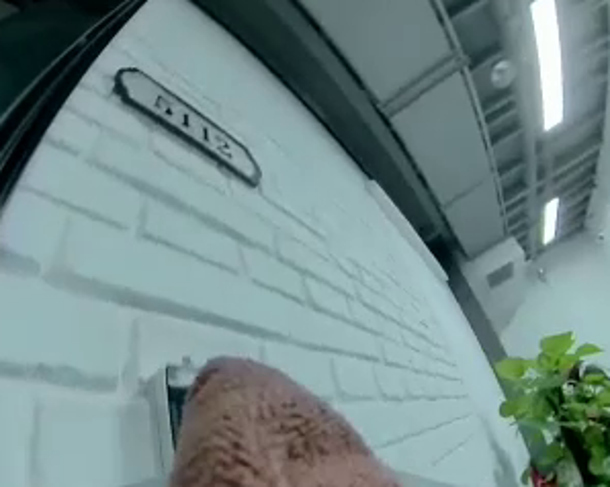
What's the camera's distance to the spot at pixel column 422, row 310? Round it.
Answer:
43 inches
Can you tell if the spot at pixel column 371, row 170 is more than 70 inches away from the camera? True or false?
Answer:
True
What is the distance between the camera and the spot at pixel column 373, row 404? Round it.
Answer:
15 inches
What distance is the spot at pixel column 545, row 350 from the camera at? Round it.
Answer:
40 inches
